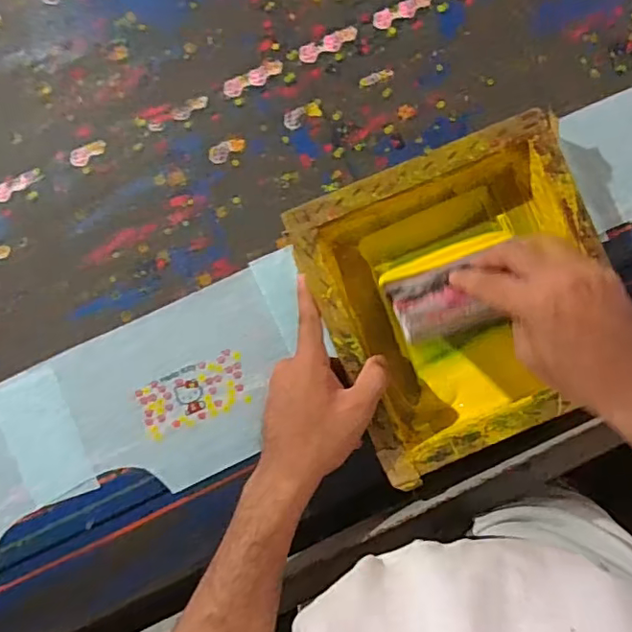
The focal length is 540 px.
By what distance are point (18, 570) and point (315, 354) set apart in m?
0.336

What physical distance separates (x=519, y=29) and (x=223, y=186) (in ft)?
1.037

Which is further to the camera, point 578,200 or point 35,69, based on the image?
point 35,69

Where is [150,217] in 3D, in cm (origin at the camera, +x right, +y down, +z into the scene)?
(-14.6, -9.1, 51.9)

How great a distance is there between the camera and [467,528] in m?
0.446

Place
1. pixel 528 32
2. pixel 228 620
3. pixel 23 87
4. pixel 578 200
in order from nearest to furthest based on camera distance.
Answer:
pixel 228 620, pixel 578 200, pixel 528 32, pixel 23 87

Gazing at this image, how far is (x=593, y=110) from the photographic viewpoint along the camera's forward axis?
18.63 inches

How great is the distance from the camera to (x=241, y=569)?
1.303ft

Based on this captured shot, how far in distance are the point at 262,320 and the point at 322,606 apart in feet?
0.776

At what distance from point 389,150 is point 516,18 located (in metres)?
0.178

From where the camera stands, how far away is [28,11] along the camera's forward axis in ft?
1.804

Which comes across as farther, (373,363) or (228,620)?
(373,363)

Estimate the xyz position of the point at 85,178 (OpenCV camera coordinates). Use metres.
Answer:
(-0.206, -0.127, 0.532)

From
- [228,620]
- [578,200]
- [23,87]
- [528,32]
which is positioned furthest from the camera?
[23,87]

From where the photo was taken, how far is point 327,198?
45.5cm

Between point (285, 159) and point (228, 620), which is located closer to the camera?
point (228, 620)

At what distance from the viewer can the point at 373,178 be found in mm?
451

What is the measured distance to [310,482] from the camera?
0.421 m

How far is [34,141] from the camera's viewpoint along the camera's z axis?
541 millimetres

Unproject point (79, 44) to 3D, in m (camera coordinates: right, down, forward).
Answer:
(-0.218, -0.256, 0.543)

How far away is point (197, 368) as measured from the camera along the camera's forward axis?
20.02 inches

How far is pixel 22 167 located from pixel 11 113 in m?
0.051

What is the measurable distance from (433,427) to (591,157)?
0.948ft
